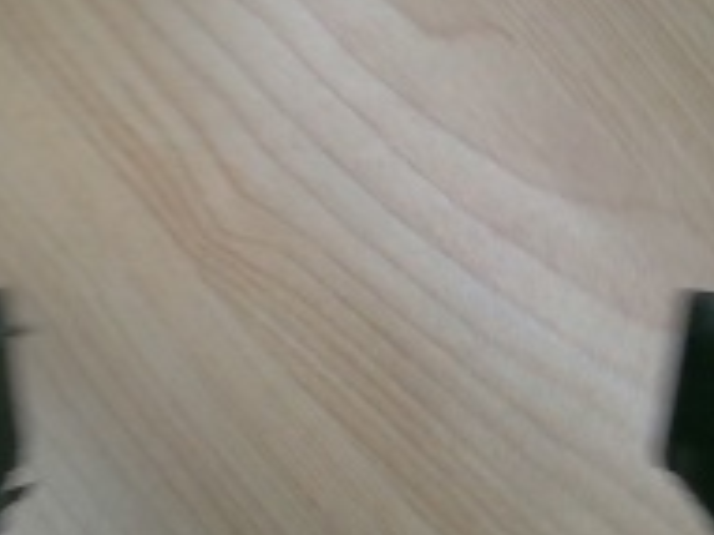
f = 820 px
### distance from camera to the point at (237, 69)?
~17.7 centimeters.

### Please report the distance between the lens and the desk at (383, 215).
~17.8 centimeters.

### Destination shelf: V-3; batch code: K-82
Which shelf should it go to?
It should go to shelf V-3.

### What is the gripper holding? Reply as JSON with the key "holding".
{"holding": null}

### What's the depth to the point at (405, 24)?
~18.0 centimeters.

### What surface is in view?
It is a light, wood-grained surface, like a tabletop.

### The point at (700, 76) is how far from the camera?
~18.5 centimeters.

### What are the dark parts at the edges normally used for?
They look like gripper fingers, which are used for grasping and holding things.

